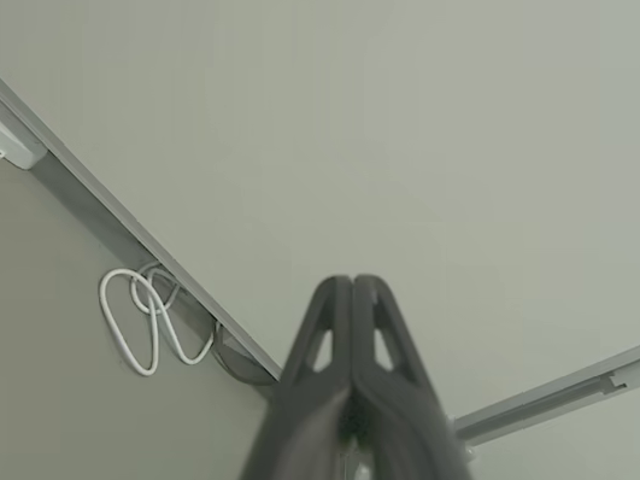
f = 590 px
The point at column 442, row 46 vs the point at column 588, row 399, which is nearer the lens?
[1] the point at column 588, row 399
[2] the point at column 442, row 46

[2]

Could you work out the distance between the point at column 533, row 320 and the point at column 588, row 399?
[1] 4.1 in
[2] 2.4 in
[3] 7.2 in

[3]

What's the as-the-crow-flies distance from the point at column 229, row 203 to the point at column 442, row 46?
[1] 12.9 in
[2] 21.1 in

[1]

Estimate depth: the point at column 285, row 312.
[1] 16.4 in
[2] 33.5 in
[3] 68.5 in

[2]

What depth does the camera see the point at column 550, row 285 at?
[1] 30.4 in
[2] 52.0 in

[1]

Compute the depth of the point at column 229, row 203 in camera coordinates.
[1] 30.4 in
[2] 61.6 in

[1]

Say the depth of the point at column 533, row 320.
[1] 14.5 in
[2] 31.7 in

[2]

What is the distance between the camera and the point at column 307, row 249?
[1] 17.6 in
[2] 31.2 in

[2]

